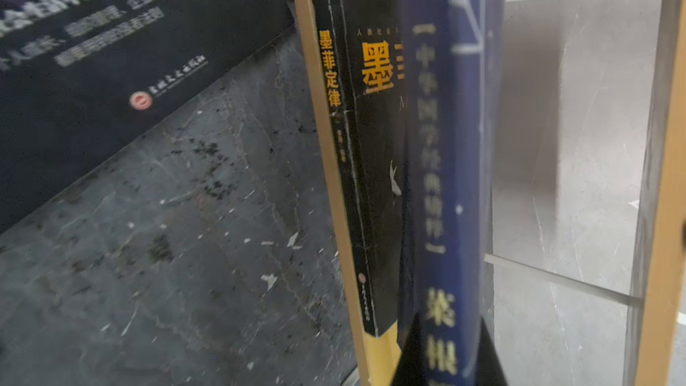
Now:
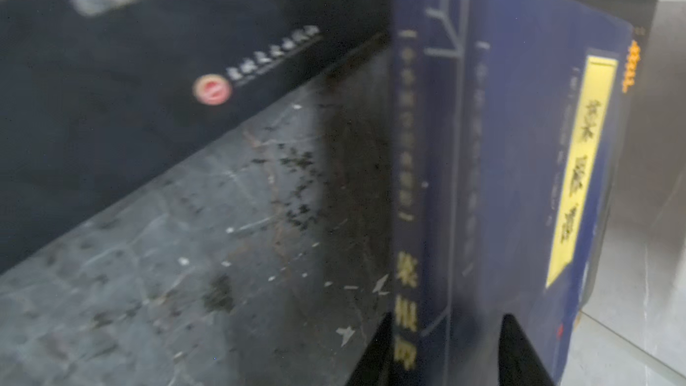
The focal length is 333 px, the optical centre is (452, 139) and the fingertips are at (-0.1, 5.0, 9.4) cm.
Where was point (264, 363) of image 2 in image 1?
[204, 301]
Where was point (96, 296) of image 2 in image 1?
[72, 250]
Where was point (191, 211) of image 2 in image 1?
[132, 189]
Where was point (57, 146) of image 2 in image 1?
[54, 138]
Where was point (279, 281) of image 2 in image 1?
[206, 238]
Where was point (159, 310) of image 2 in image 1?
[118, 260]
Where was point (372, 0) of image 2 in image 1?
[239, 34]
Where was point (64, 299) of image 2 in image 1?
[51, 252]
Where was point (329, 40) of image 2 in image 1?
[214, 63]
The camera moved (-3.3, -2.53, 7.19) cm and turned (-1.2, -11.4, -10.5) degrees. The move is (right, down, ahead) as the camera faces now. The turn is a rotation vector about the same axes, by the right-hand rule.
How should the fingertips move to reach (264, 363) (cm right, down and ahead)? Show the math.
In image 1: (204, 301)
Lens distortion: small
Corrected for the turn = (204, 301) rotated by (1.2, 11.4, 10.5) degrees = (276, 238)
Shift in y = 238 - 363 = -125 px
Pixels from centre = 238 - 139 = 99 px
Depth = (focal length × move down - pixels from centre × move ahead) / shift = (333 × (-2.53) - 99 × 7.19) / (-125) = (-842.49 - 711.81) / (-125) = -1554.3 / (-125) = 12.4 cm
Right of the camera ≈ -7.0 cm
Down from the camera ≈ 7.8 cm
From the fingertips = (right, down, depth) - fingertips = (-7.0, 7.8, 12.4) - (-0.1, 5.0, 9.4) = (-6.9, 2.8, 3.0) cm
Between the fingers? no
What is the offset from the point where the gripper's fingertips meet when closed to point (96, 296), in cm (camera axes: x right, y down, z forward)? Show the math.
In image 1: (72, 250)
Lens distortion: small
Corrected for the turn = (72, 250) rotated by (1.2, 11.4, 10.5) degrees = (189, 171)
Shift in y = 171 - 296 = -125 px
Pixels from centre = 171 - 139 = 32 px
Depth = (focal length × move down - pixels from centre × move ahead) / shift = (333 × (-2.53) - 32 × 7.19) / (-125) = (-842.49 - 230.08) / (-125) = -1072.57 / (-125) = 8.6 cm
Right of the camera ≈ -9.2 cm
Down from the camera ≈ 3.8 cm
From the fingertips = (right, down, depth) - fingertips = (-9.2, 3.8, 8.6) - (-0.1, 5.0, 9.4) = (-9.1, -1.2, -0.8) cm
Between the fingers? no
